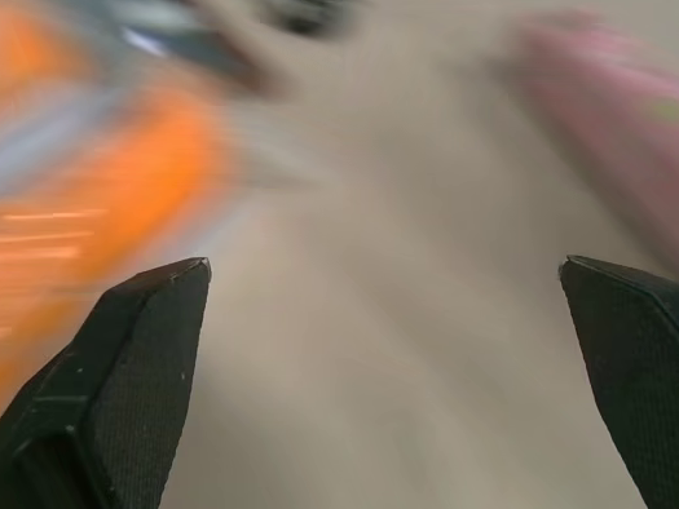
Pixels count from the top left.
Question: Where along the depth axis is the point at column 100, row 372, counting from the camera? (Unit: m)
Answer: Somewhere near 0.061m.

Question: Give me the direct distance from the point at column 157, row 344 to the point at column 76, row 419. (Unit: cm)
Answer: It's about 1.9cm.

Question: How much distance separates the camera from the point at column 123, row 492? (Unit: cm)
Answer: 6.3cm or so.

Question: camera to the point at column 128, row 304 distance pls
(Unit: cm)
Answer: 7.1cm from the camera.

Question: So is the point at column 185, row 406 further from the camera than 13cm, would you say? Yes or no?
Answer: no

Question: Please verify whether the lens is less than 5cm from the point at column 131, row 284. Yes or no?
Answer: no

